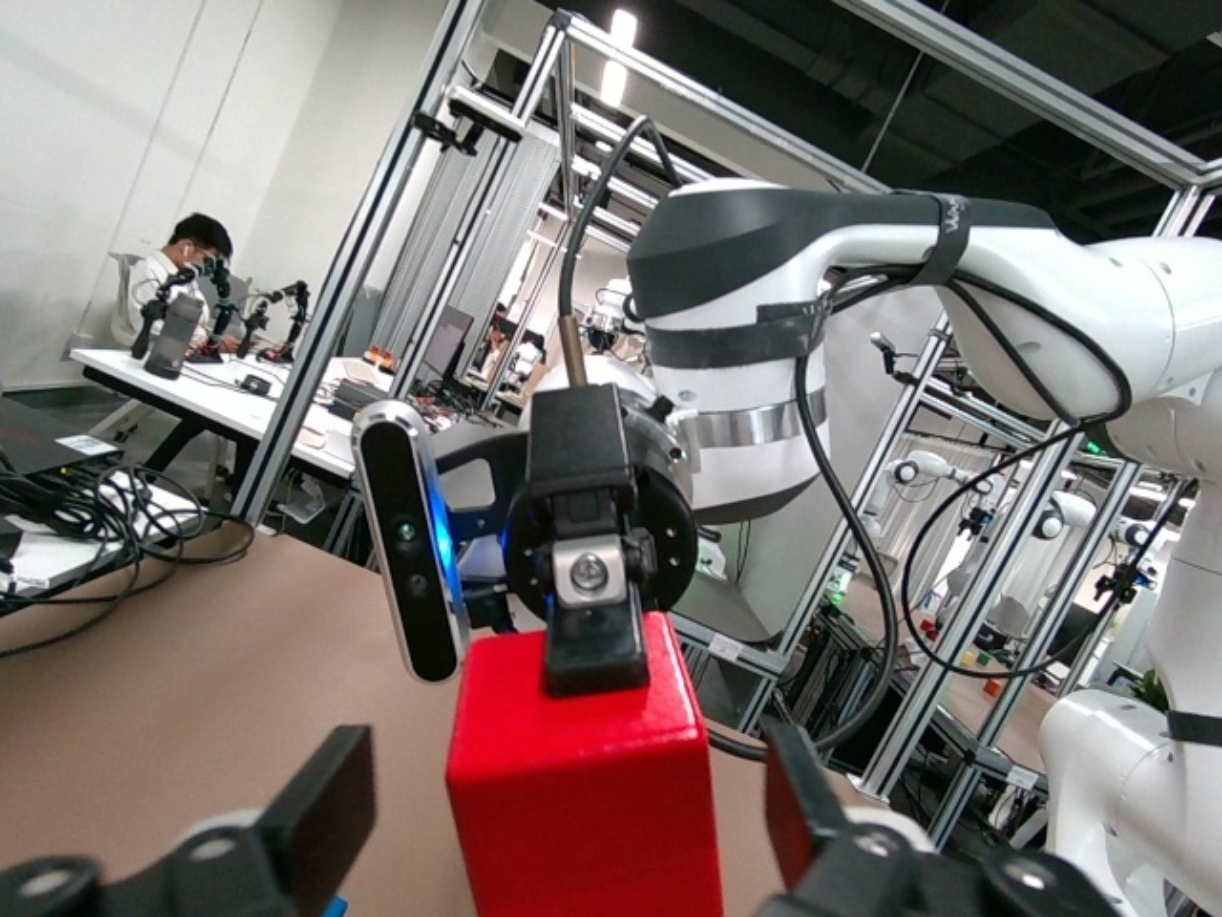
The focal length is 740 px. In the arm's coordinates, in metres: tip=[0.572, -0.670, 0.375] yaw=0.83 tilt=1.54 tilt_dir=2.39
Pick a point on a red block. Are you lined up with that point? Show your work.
Red block: pixel (579, 793)
Spot straight below the gripper: (563, 760)
Gap right in the image ≈ 0.006 m
Gap up in the image ≈ -0.002 m
Image right, in the arm's axes = (cos(yaw), sin(yaw)) = (cos(0.83), sin(0.83)) = (0.675, 0.738)
Image up, in the arm's axes = (-sin(yaw), cos(yaw)) = (-0.738, 0.675)
Move = gap right × image right + gap up × image up = 0.006 × (0.675, 0.738) + (-0.002) × (-0.738, 0.675) = (0.006, 0.003) m
Goal = tip + move = (0.572, -0.670) + (0.006, 0.003) = (0.578, -0.667) m
Length of the move = √(0.006² + 0.003²) = 0.007 m
Lined up (within 0.02 m)? 0.007 < 0.02, so yes
